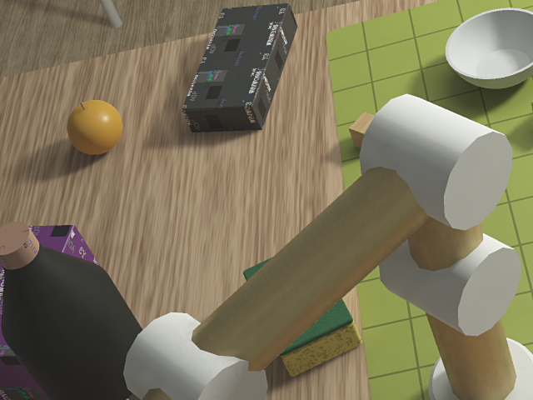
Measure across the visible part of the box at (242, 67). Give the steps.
True span ≈ 9.1 cm
Edges: (204, 55), (278, 80)
Apparent span = √((278 − 204)² + (80 − 55)²) = 78 px
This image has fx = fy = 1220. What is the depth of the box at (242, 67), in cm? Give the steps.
Depth = focal length × true span ÷ apparent span = 1220 × 9.1 ÷ 78 = 142.3 cm
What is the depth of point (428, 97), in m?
1.264
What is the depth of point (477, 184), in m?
0.788
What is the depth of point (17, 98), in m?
1.483
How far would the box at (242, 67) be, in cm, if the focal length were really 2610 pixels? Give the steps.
Depth = focal length × true span ÷ apparent span = 2610 × 9.1 ÷ 78 = 304.5 cm
